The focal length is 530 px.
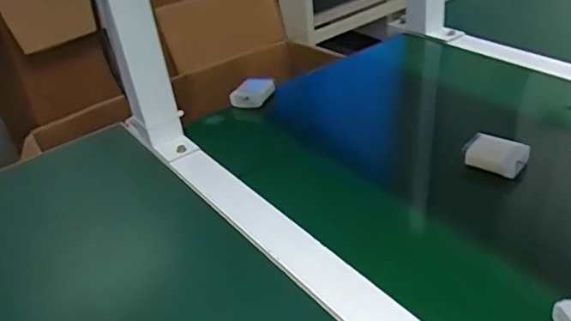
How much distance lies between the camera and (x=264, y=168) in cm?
76.7

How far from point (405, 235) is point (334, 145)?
29.3 centimetres

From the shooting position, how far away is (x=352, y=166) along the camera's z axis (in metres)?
0.907

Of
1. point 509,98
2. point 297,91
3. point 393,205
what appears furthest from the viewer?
point 509,98

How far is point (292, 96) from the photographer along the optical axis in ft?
2.394

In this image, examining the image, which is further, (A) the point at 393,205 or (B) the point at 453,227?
(B) the point at 453,227

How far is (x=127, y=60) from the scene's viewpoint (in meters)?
0.568

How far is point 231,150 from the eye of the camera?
69.3 cm

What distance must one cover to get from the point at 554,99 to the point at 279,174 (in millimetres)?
1290

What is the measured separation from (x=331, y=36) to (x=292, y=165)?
1288 millimetres

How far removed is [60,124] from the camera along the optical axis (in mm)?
1020

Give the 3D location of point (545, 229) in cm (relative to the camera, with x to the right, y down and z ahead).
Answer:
(83.6, 22.2, 170.7)

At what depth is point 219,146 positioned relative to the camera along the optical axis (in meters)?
0.674

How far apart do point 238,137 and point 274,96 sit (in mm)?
72

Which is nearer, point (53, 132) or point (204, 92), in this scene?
point (53, 132)

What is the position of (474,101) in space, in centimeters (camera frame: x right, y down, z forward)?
(59.2, -18.4, 166.3)

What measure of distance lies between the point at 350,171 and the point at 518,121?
97.0 centimetres

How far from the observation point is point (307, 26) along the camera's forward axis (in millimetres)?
1854

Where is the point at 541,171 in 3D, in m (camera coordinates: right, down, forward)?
(0.803, 0.034, 1.667)

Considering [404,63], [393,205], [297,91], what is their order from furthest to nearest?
[393,205]
[404,63]
[297,91]

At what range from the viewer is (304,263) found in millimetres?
604

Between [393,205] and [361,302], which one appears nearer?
[361,302]

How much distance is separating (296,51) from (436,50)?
1.833 ft
